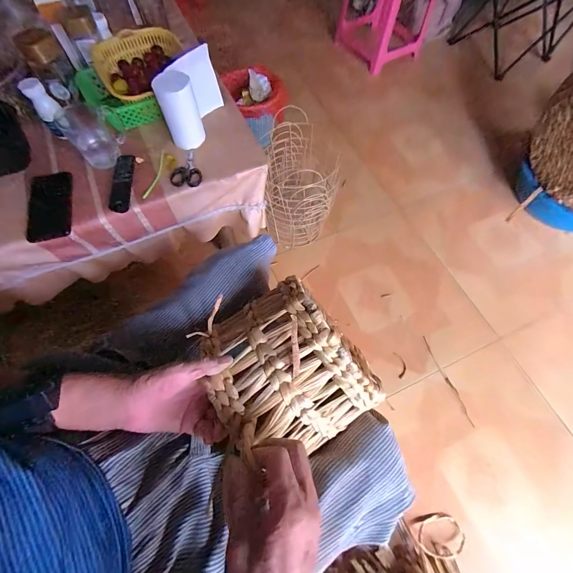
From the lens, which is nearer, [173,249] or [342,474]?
[342,474]

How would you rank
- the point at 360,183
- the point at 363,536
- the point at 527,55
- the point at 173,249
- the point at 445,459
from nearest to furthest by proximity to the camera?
the point at 363,536
the point at 173,249
the point at 445,459
the point at 360,183
the point at 527,55

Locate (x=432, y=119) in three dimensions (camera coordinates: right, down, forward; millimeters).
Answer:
(707, -811, 1331)

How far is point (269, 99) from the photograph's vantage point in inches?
40.60

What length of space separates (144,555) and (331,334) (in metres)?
0.307

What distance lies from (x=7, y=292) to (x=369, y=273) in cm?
98.4

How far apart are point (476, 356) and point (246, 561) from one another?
0.930 metres

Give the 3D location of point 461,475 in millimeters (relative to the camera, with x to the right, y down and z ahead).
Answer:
(483, 522, 759)

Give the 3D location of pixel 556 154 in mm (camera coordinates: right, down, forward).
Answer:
(907, -443, 925)

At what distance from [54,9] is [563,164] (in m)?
1.474

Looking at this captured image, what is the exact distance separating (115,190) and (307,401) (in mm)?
556

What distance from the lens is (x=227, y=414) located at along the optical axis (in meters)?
0.319

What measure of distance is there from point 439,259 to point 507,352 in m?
0.392

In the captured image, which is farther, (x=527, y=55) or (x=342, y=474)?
(x=527, y=55)

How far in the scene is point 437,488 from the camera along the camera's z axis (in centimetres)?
75.4

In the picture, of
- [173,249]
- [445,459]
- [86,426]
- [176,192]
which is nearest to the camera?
[86,426]

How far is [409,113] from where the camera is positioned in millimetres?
1341

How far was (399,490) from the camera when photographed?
36.5 centimetres

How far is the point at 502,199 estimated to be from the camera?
118.2 centimetres

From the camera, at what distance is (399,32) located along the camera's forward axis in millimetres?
1467

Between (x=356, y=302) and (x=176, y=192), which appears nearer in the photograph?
(x=176, y=192)

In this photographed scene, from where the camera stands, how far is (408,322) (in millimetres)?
924

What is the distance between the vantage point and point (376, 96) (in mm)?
1365
